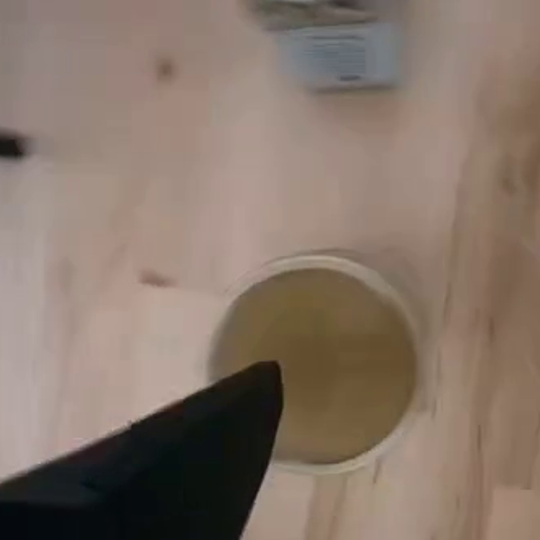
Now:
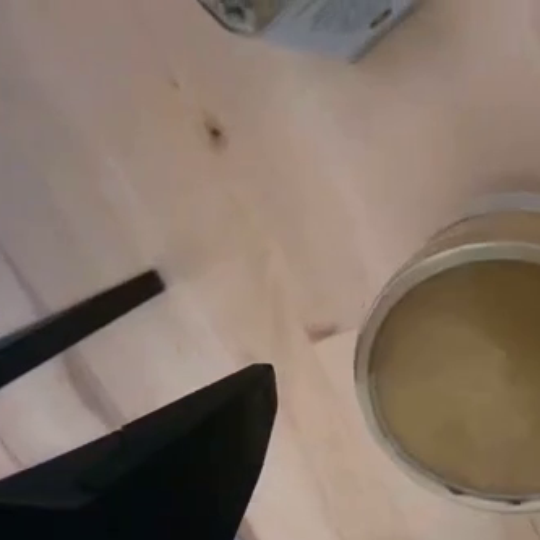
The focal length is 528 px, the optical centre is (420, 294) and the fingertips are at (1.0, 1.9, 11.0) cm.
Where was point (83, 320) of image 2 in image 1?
out of view
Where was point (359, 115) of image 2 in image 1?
[296, 133]
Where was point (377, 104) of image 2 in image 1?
[315, 133]
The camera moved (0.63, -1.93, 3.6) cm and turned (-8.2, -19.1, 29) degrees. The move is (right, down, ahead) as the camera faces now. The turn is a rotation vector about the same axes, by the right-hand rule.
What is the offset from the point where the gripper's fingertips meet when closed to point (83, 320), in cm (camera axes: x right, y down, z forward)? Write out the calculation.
Match in image 1: out of view, so can't triangulate
Estimated depth ≈ 20.0 cm
Right of the camera = (x − centre x) × depth ÷ focal length = (83 − 420) × 20.0 ÷ 528 = -12.8 cm
Down from the camera = (y − centre y) × depth ÷ focal length = (320 − 294) × 20.0 ÷ 528 = 1.0 cm
From the fingertips = (right, down, depth) − fingertips = (-12.8, 1.0, 20.0) − (1.0, 1.9, 11.0) = (-13.8, -0.9, 9.0) cm
Between the fingers? no
